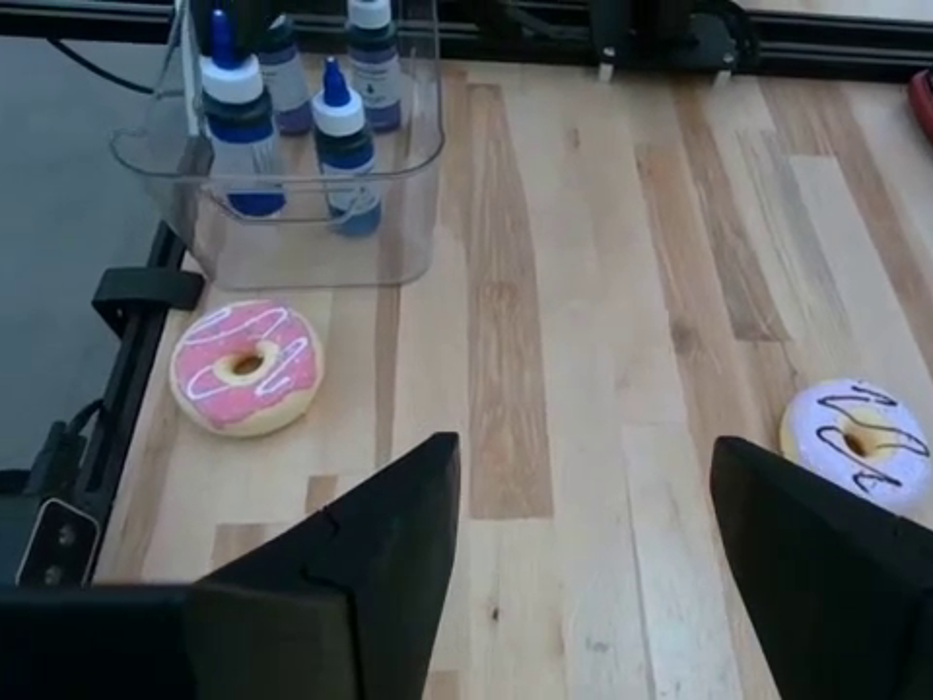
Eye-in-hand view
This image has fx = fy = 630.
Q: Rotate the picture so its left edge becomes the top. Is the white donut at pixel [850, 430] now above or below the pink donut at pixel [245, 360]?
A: below
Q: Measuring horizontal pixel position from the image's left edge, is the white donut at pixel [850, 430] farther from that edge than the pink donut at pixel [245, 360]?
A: yes
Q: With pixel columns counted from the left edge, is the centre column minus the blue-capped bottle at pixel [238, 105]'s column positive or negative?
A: positive
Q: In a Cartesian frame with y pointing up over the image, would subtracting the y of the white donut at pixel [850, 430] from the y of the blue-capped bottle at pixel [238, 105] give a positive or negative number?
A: positive
